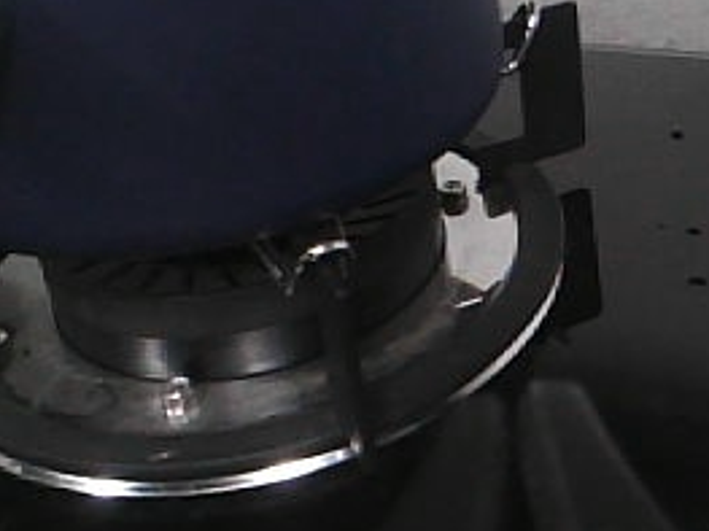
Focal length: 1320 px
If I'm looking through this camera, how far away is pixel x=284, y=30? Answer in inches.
Estimated at 10.7 inches.
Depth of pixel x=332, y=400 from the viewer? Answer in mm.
Its depth is about 325 millimeters.
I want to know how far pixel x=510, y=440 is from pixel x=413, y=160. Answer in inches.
Somewhere around 8.2 inches.
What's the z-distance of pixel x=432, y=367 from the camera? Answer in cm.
Roughly 33.6 centimeters.
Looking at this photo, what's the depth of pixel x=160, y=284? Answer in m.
I'd estimate 0.339 meters.
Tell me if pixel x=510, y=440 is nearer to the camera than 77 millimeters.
No
